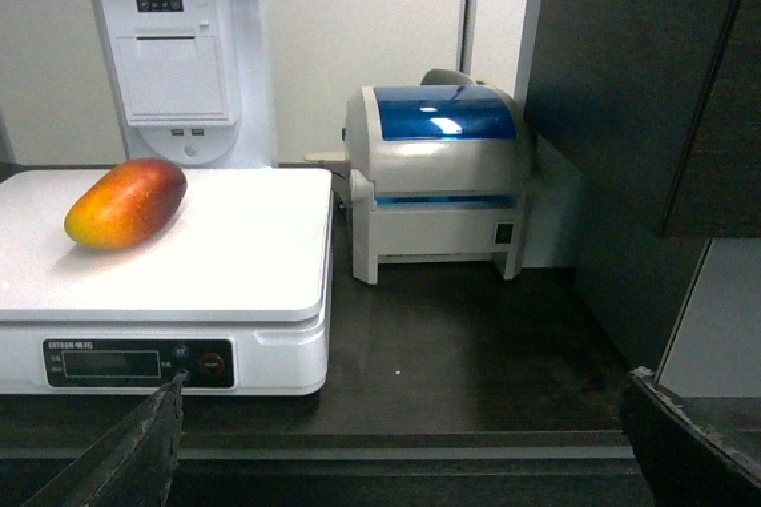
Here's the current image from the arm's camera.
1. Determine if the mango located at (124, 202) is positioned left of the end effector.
yes
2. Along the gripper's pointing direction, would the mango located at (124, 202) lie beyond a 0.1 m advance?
yes
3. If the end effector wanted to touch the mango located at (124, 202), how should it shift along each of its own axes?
0.183 m to the left, 0.087 m down, 0.303 m forward
